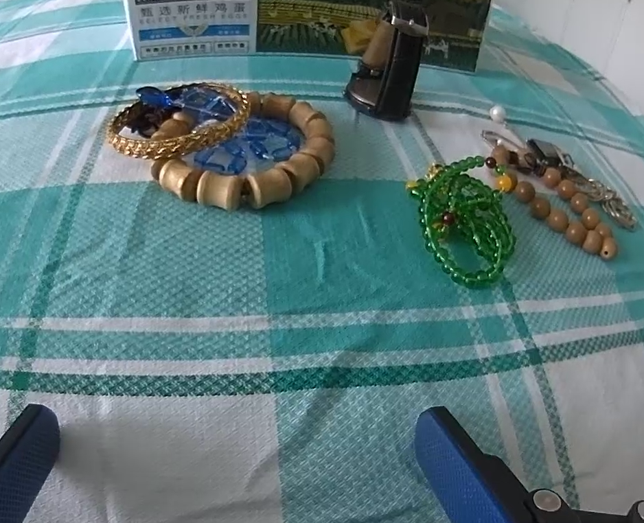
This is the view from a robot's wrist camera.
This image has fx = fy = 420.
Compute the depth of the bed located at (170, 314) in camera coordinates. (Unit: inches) 5.1 inches
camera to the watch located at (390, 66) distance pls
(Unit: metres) 0.202 metres
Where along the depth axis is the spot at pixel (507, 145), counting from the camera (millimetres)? 246 millimetres
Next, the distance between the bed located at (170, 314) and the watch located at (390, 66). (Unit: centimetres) 16.3 centimetres
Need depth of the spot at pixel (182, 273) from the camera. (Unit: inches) 5.5 inches
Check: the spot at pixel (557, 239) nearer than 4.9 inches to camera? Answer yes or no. no
